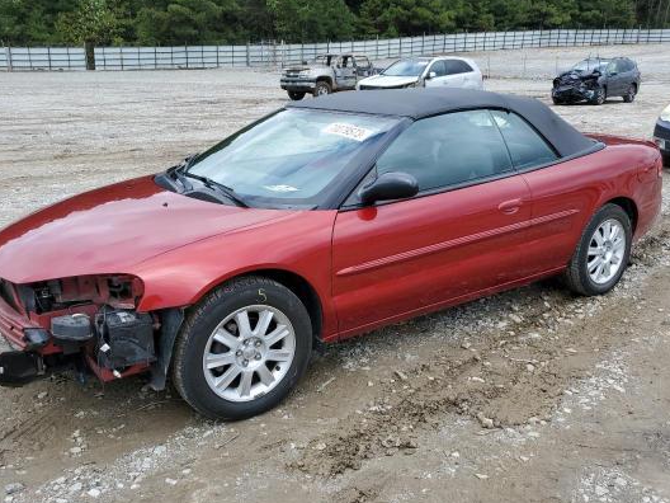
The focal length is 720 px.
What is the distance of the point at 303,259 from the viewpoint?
3.55 metres

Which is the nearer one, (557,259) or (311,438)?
(311,438)

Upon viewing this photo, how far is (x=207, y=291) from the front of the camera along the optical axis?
3259 millimetres

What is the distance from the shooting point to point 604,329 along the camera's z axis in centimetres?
469

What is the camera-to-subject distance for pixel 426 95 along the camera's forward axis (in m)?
4.59

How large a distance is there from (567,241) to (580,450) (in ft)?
6.05

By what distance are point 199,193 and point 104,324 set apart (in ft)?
3.65

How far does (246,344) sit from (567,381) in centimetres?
180

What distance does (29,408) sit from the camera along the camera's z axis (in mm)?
3631

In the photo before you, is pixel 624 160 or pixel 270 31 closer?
pixel 624 160

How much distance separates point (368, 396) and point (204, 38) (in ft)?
192

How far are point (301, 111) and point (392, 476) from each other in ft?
8.32

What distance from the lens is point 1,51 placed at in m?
42.1

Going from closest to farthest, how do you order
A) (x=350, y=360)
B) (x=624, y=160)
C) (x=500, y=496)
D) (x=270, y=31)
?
(x=500, y=496), (x=350, y=360), (x=624, y=160), (x=270, y=31)

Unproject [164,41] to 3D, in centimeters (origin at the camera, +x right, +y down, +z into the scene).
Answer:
(-1365, -1679, 5755)

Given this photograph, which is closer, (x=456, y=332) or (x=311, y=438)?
(x=311, y=438)

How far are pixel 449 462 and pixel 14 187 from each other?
7774mm

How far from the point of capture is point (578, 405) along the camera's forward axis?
3733 millimetres

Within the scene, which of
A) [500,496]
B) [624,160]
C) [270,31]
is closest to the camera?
[500,496]

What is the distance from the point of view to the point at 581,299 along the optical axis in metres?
5.18

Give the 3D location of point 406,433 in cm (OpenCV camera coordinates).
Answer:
(34, 87, 346)

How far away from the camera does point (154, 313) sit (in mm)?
3229

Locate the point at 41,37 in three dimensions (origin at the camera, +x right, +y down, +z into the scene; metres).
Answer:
(-23.57, -17.16, 57.53)
